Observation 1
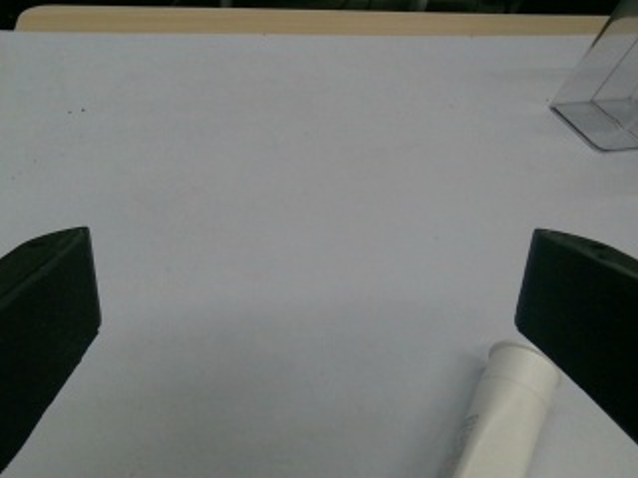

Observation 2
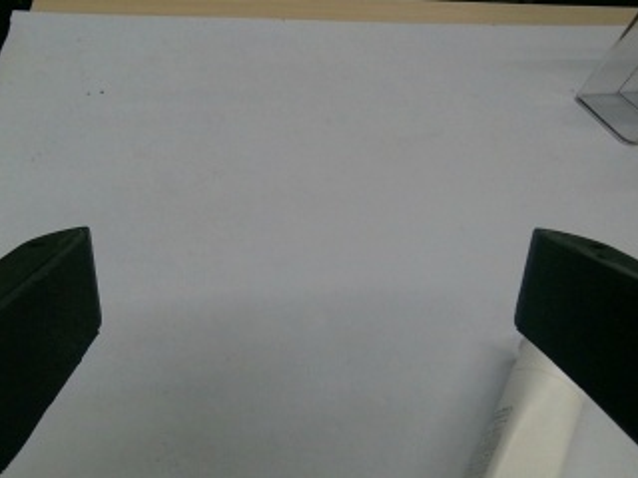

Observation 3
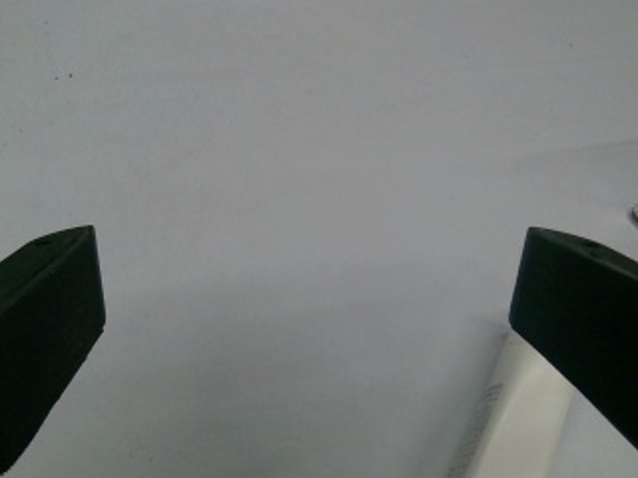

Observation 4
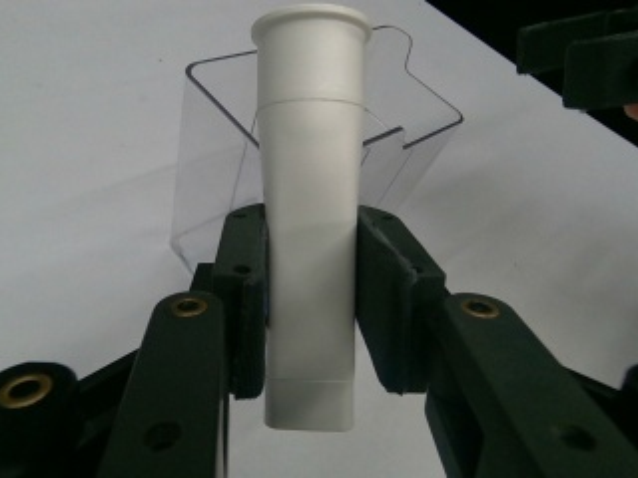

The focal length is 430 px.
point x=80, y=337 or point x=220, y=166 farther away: Point x=80, y=337.
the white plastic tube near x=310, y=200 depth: 8cm.
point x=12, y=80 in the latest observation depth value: 26cm.
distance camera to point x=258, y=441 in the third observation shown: 14cm.
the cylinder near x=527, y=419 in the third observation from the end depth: 16cm.
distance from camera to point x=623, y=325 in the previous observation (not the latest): 8cm.
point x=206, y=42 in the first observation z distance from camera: 33cm.
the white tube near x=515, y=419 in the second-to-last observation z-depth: 14cm.
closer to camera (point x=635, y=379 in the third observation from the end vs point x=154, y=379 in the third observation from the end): Point x=635, y=379 in the third observation from the end.
